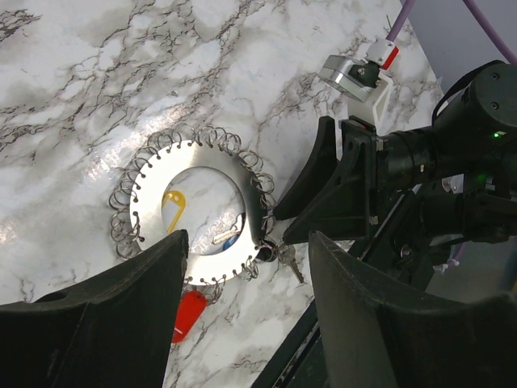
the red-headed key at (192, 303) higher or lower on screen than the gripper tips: Lower.
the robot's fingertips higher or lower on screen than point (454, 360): Higher.
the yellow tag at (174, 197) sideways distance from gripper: Left: 7.4 cm.
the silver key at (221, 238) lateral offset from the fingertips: Left: 3.3 cm.
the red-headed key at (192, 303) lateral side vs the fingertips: Left.
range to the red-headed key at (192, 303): 28.2 cm.
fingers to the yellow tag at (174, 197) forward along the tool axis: 10.9 cm.
